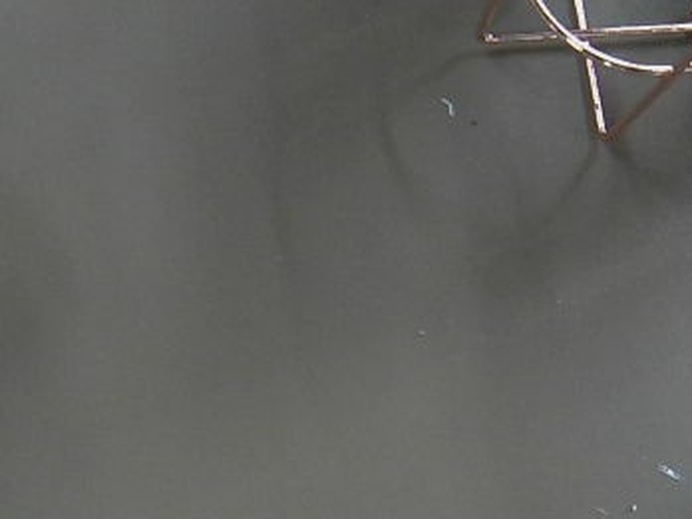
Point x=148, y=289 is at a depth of 32.2 cm.
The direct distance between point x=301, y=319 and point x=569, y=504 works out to 11.4 cm.
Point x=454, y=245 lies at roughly 33.7 cm from the camera.
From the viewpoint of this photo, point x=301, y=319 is 32.4 cm away.
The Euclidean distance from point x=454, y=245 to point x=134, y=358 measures 12.0 cm.
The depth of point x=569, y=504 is 31.6 cm.
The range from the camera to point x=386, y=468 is 31.3 cm.
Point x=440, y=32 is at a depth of 35.8 cm.
